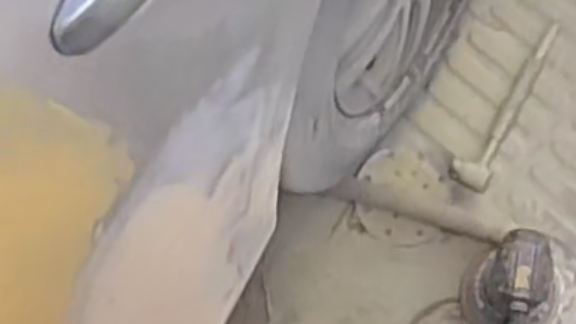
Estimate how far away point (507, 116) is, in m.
1.313
